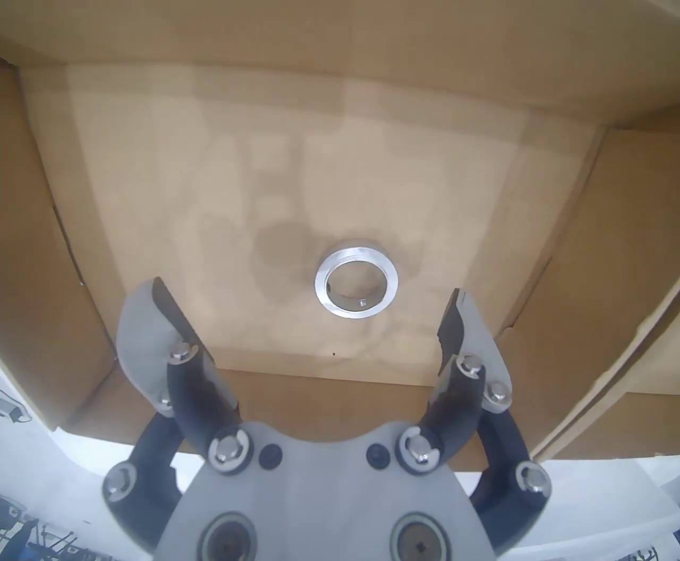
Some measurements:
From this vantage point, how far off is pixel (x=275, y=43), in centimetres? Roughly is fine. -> Estimated at 10 cm.
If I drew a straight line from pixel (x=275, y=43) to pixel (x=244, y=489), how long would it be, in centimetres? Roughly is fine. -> They're about 15 cm apart.
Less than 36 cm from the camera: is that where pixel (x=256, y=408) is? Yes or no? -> yes
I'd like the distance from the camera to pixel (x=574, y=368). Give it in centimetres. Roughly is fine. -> Roughly 13 cm.
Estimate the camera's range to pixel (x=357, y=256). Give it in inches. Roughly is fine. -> I'd say 6 in.
